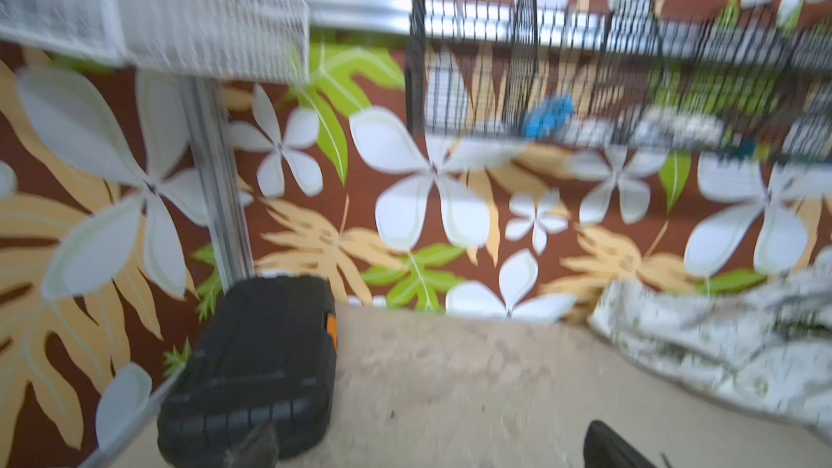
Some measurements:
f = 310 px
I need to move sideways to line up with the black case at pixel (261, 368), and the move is 6 inches to the left.
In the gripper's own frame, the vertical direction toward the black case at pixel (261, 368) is down.
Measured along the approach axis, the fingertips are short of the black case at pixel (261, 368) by 6 inches.
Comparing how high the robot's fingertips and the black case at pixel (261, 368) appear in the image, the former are lower.
